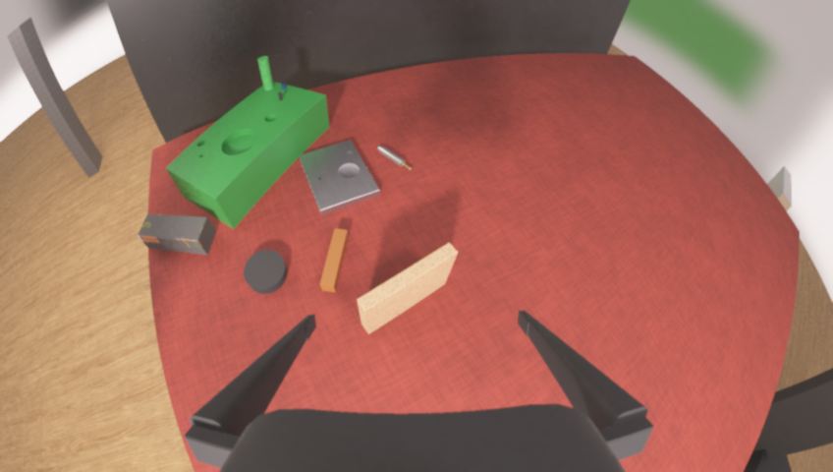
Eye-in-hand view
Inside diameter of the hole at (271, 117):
1.7 centimetres
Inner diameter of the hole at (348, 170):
2.5 centimetres
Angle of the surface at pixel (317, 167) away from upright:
90°
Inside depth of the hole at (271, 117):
0.5 centimetres
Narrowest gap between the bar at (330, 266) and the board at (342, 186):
3.2 centimetres
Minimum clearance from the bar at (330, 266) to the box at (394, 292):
4.1 centimetres
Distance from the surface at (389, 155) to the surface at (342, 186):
7.6 centimetres
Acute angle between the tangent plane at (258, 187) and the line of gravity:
0°
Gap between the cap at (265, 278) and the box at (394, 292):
8.9 centimetres
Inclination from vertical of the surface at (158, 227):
90°
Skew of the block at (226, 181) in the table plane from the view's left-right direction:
65°
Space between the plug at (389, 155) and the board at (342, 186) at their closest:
2.7 centimetres
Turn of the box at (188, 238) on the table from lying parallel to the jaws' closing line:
2°
